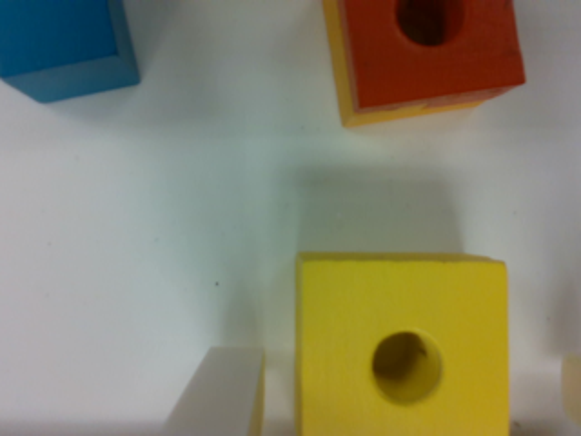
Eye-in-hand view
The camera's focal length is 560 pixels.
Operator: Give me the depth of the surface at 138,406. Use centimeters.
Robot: 16.0 cm
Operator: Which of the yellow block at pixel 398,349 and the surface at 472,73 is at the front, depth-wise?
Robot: the surface at 472,73
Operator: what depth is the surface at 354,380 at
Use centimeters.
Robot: 13.2 cm
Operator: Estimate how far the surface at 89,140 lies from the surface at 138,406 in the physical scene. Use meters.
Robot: 0.077 m
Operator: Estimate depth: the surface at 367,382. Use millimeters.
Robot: 132 mm
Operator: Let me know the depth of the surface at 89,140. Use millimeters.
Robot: 159 mm
